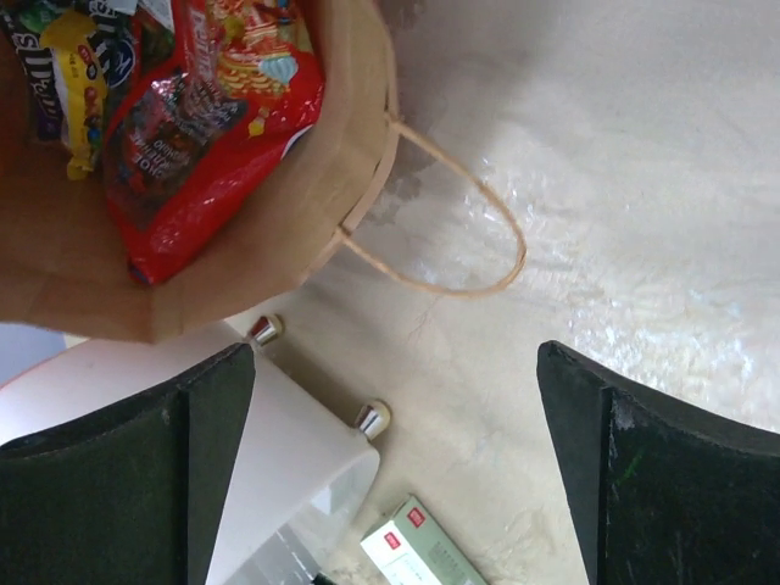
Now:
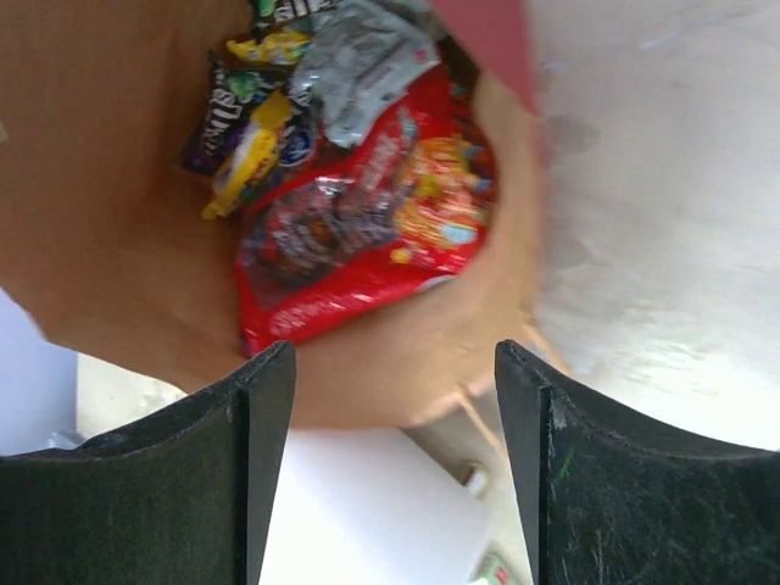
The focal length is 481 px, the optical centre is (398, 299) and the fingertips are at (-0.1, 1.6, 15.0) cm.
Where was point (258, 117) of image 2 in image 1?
[51, 41]
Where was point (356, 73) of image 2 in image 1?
out of view
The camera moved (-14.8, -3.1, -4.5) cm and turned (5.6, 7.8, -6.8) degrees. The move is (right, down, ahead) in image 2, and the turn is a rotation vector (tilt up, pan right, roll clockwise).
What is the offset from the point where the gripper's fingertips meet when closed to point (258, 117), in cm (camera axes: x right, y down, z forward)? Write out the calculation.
In image 1: (51, 41)
Lens distortion: small
Corrected for the turn = (51, 41) rotated by (-5.6, -7.8, 6.8) degrees = (-3, 30)
Parallax in x = -3 - 258 = -261 px
Pixels from centre = -3 - 398 = -401 px
Depth = (focal length * move right - pixels from centre * move ahead) / parallax = (481 * (-14.8) - (-401) * (-4.5)) / (-261) = (-7118.8 - 1804.5) / (-261) = -8923.3 / (-261) = 34.2 cm
Right of the camera = (x - centre x) * depth / focal length = (258 - 398) * 34.2 / 481 = -10.0 cm
Down from the camera = (y - centre y) * depth / focal length = (117 - 299) * 34.2 / 481 = -12.9 cm
From the fingertips = (right, down, depth) - fingertips = (-10.0, -12.9, 34.2) - (-0.1, 1.6, 15.0) = (-9.9, -14.5, 19.2) cm
Between the fingers? no
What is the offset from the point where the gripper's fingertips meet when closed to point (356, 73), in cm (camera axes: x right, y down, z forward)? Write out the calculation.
In image 1: out of view, so can't triangulate
Depth by eye: about 31.8 cm
Right of the camera: about -2.8 cm
Down from the camera: about -15.1 cm
From the fingertips = (right, down, depth) - fingertips = (-2.8, -15.1, 31.8) - (-0.1, 1.6, 15.0) = (-2.7, -16.7, 16.8) cm
Between the fingers? no
